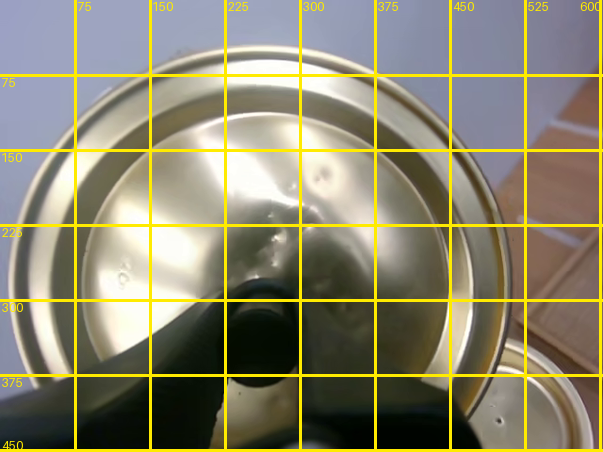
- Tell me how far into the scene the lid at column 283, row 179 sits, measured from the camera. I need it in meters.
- 0.142 m
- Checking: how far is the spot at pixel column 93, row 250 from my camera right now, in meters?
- 0.142 m
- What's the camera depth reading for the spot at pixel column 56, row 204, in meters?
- 0.133 m
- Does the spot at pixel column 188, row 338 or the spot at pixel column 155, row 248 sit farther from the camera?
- The spot at pixel column 155, row 248
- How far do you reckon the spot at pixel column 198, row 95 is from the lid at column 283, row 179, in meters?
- 0.043 m
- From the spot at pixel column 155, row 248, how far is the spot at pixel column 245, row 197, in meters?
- 0.040 m
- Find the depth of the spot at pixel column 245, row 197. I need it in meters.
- 0.141 m
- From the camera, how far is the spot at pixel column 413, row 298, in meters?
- 0.145 m
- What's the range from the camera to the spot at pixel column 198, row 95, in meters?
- 0.132 m
